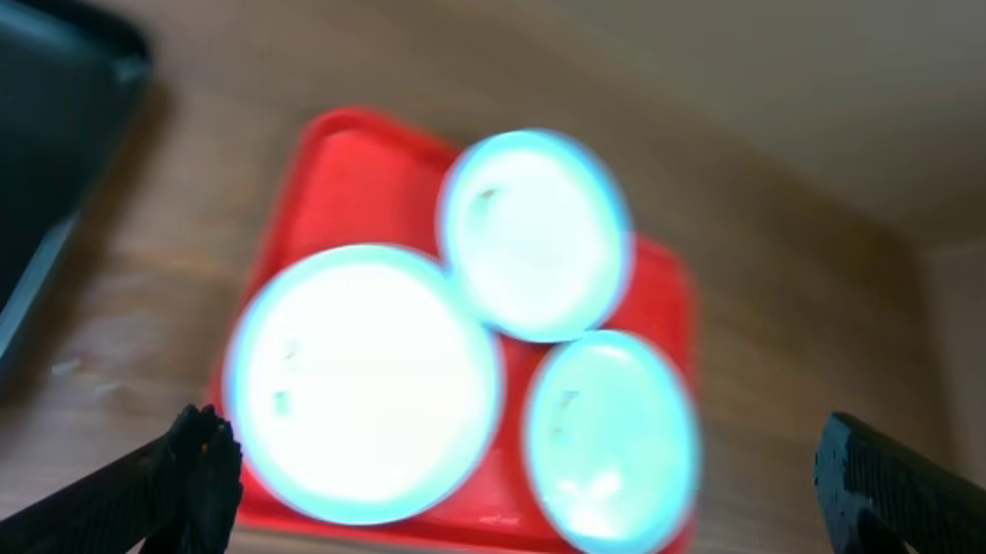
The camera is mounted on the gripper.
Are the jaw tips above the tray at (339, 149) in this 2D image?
No.
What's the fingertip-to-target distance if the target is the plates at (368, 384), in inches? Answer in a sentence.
The gap from the gripper tips to the plates is around 13.0 in.
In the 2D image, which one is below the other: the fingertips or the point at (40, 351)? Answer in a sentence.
The fingertips appear below the point at (40, 351) in the 2D image.
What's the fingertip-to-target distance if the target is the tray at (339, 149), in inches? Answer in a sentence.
The gap from the gripper tips to the tray is around 15.4 in.
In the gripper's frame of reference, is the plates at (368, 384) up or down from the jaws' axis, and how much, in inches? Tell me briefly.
Move the gripper 7.6 in down.
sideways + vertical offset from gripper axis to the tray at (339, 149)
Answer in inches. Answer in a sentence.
It's 5.6 in left and 2.4 in down in the gripper's frame.
